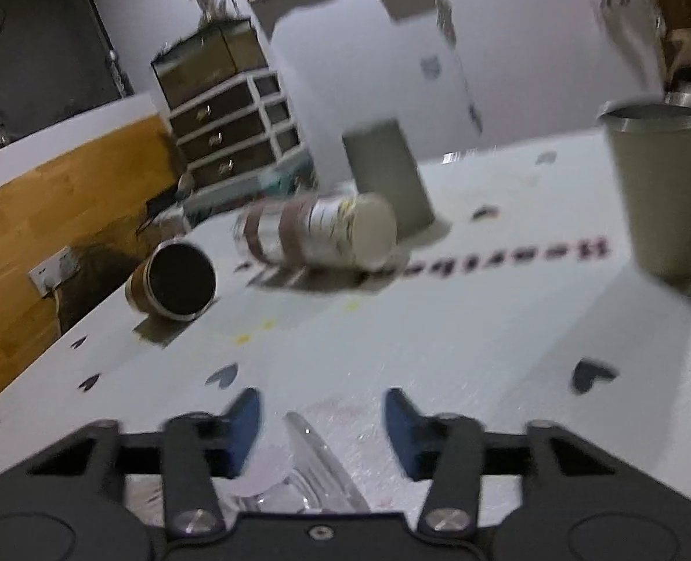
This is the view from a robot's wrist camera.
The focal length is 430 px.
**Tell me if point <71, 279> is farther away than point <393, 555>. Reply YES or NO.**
YES

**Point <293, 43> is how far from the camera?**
About 121 cm from the camera.

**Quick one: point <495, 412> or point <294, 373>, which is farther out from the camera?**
Point <294, 373> is more distant.

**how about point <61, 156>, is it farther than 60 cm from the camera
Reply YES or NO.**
YES

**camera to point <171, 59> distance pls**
The depth is 118 cm.

